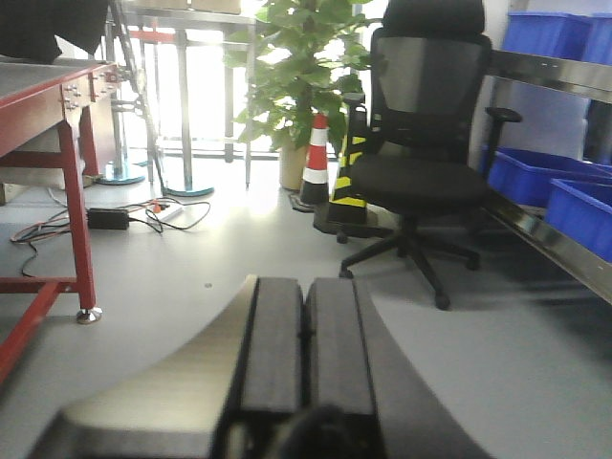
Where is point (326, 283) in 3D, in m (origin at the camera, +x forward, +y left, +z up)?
(0.109, -0.007, -0.018)

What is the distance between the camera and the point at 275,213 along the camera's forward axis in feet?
8.154

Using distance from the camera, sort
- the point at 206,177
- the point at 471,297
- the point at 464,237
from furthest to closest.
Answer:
the point at 206,177 > the point at 464,237 > the point at 471,297

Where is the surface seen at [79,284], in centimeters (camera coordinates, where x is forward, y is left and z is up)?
(150.5, 69.0, -24.6)

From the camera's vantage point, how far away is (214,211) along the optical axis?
8.058 feet

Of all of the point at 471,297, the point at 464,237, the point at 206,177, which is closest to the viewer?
the point at 471,297

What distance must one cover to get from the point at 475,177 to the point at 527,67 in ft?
1.387

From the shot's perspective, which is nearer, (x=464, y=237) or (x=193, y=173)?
(x=464, y=237)

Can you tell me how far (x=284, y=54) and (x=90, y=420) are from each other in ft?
8.961

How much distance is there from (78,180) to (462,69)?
1480 millimetres

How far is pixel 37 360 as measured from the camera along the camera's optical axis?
1359 millimetres

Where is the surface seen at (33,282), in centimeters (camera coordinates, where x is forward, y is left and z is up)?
(149.1, 82.7, -23.7)

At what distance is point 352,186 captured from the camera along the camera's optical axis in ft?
5.612

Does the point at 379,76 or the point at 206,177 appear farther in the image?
the point at 206,177

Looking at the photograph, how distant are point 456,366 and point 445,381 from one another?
8.5 centimetres

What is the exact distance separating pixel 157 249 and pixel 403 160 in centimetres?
110.5

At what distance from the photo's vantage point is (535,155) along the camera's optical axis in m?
2.058

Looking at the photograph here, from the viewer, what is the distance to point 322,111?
2387 millimetres

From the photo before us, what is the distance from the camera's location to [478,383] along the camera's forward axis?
1.375 metres

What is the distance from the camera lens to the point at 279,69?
7.867ft

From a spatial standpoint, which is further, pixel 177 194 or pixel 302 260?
pixel 177 194

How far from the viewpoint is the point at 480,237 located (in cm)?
233.5

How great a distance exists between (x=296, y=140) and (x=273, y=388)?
241.0 cm
